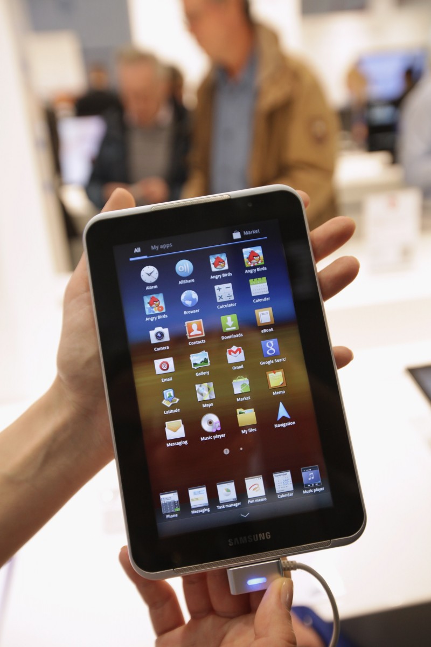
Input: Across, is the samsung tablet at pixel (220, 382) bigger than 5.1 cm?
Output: yes
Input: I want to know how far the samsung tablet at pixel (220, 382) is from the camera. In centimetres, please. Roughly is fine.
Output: roughly 41 cm
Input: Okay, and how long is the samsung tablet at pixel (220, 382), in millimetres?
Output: roughly 190 mm
